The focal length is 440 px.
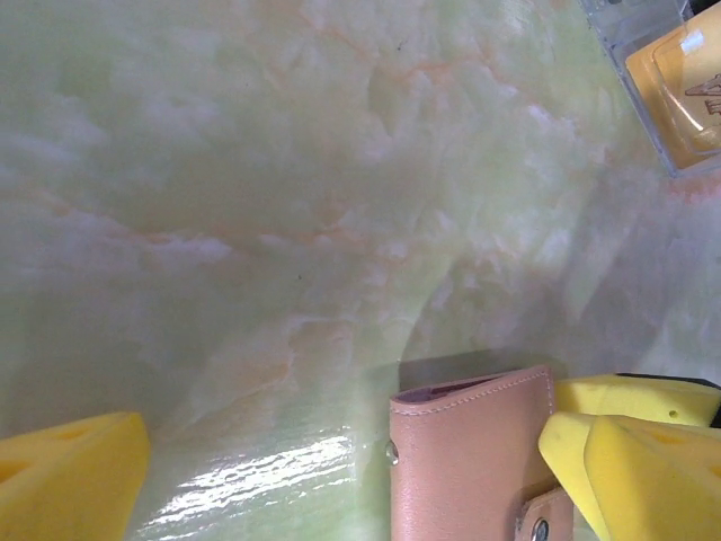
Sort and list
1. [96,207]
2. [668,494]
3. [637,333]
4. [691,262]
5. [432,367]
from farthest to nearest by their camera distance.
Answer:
1. [691,262]
2. [637,333]
3. [432,367]
4. [96,207]
5. [668,494]

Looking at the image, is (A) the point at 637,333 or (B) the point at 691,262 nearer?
(A) the point at 637,333

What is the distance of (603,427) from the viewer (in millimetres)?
89

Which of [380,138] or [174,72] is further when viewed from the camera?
[380,138]

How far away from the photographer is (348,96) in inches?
5.08

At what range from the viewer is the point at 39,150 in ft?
0.284

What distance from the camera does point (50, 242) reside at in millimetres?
87

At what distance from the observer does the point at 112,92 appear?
9.4 centimetres

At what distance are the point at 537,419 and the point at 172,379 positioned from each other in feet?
0.414

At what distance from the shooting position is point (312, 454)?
0.123 metres

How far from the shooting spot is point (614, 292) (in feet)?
0.736

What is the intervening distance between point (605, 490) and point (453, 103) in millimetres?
124

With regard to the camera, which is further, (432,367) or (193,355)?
(432,367)

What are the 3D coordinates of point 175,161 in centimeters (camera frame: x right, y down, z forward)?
(-4.3, -2.5, 10.1)

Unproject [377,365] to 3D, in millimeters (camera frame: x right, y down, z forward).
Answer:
(5, 29, 136)

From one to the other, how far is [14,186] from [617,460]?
127mm

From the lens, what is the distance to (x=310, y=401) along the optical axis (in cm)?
12.2

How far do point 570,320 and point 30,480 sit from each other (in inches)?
7.80

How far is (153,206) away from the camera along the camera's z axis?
9.9 centimetres

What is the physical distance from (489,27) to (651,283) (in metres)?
0.176

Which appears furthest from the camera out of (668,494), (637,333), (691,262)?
(691,262)

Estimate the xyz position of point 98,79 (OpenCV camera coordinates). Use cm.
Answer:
(-5.5, -4.0, 9.2)

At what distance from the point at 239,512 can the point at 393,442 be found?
0.149ft
